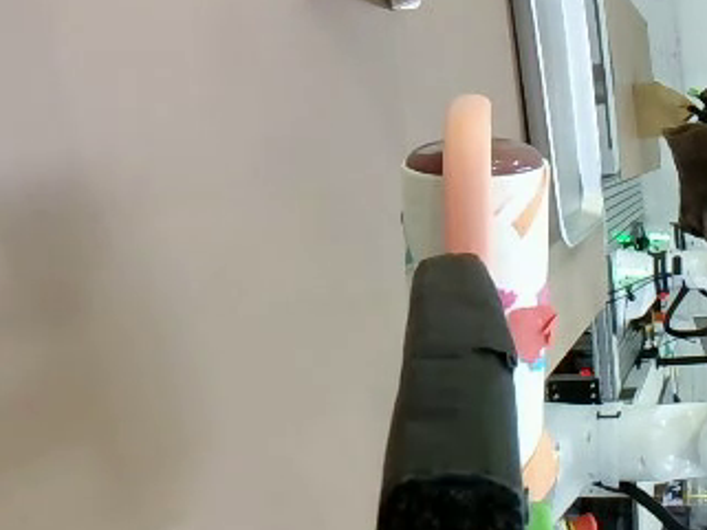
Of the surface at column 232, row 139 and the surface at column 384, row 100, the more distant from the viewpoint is the surface at column 384, row 100.
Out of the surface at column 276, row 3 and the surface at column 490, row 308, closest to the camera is the surface at column 490, row 308.
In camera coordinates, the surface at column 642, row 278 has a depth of 223.4 cm.
